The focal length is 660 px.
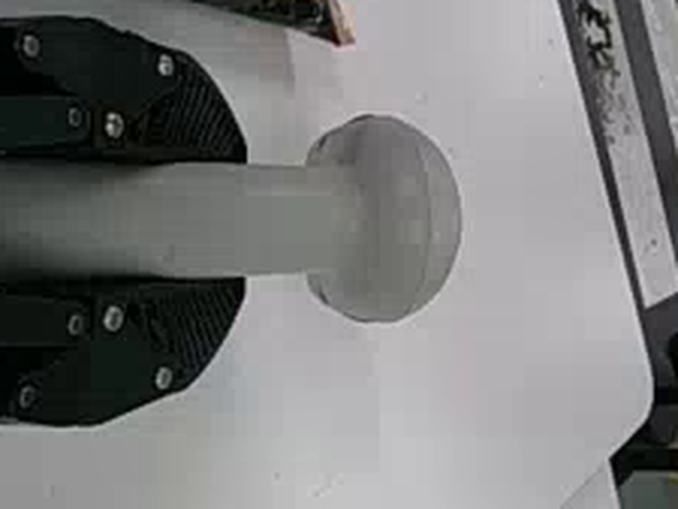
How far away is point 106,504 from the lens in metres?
0.245

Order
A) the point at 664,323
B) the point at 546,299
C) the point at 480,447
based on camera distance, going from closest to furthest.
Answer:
1. the point at 480,447
2. the point at 546,299
3. the point at 664,323

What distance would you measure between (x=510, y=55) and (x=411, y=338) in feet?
0.785

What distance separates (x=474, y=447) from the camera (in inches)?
14.54

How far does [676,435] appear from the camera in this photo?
2.144 meters

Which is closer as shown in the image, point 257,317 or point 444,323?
point 257,317

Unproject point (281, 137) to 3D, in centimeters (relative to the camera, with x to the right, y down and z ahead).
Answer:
(-2.6, -5.6, 31.5)

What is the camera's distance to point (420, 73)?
391 millimetres

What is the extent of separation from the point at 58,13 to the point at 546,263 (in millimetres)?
331

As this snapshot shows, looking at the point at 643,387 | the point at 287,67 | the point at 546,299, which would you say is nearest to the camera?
the point at 287,67

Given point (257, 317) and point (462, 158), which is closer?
point (257, 317)

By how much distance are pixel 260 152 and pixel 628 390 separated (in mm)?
367

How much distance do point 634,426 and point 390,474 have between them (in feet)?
0.897

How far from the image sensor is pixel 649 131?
256.5 cm

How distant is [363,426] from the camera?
0.321 metres

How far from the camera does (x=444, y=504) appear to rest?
0.347 meters

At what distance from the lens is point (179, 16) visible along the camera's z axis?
0.289 meters

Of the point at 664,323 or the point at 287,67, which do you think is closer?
the point at 287,67

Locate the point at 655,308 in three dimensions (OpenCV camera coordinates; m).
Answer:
(1.182, 0.208, 2.306)

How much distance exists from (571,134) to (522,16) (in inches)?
3.99

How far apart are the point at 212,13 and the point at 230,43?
15 millimetres

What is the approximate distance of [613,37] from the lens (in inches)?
97.88

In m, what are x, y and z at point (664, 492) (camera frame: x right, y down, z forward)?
(1.088, 0.804, 2.082)
